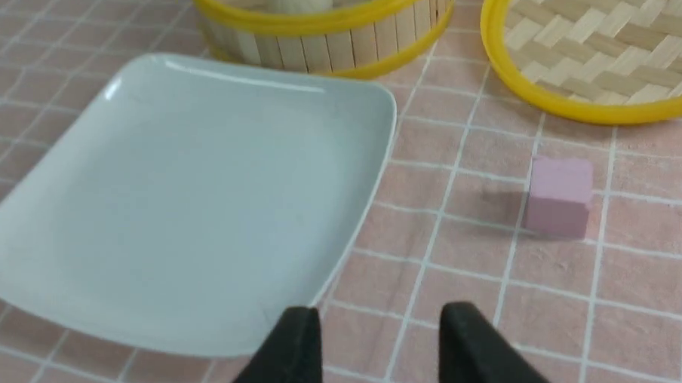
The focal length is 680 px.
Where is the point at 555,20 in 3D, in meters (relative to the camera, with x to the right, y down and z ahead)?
(0.170, -0.135, 0.538)

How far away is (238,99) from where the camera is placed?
53.5 cm

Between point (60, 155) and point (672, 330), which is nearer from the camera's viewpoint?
point (672, 330)

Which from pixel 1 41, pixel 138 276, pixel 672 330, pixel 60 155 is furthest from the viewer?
pixel 1 41

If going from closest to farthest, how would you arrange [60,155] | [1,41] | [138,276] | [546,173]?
[546,173]
[138,276]
[60,155]
[1,41]

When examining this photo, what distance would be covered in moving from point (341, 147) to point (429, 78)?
0.100 metres

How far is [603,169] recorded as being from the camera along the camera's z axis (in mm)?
445

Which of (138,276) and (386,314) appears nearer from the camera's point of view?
(386,314)

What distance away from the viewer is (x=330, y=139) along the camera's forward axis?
494 millimetres

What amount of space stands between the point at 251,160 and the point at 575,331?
0.246 m

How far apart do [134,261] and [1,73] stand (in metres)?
0.289

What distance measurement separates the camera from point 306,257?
0.426 meters

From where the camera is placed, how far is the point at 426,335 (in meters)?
0.383

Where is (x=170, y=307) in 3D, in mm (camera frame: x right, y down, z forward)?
(-103, 70, 416)

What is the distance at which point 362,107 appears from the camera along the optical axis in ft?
1.626

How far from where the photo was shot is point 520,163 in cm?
45.9

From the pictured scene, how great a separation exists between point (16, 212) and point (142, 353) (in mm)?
150

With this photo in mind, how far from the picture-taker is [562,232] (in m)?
0.412

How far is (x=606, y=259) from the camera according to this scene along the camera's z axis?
40.0 cm

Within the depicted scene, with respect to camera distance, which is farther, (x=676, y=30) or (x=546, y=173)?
(x=676, y=30)

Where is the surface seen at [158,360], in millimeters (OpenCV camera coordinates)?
(-105, 97, 398)

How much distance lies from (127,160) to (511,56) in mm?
303

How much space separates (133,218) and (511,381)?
0.414m
